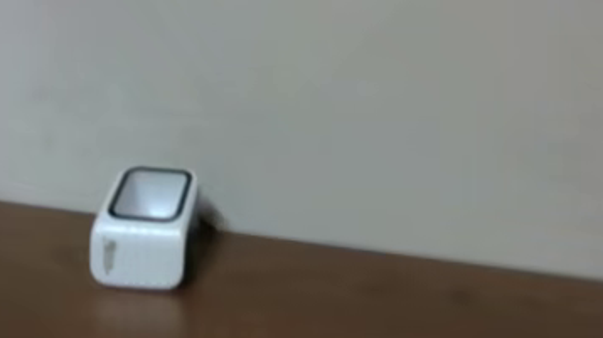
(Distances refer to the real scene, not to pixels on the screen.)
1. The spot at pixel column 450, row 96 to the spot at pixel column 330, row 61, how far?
approximately 13.3 cm
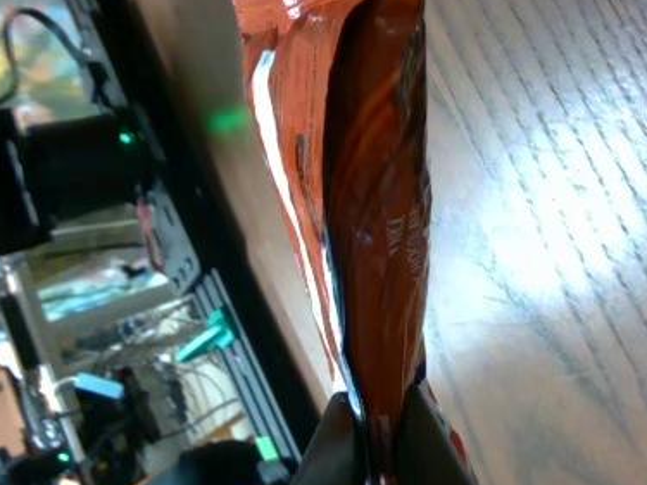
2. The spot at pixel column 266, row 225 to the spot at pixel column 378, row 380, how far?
approximately 25.4 cm
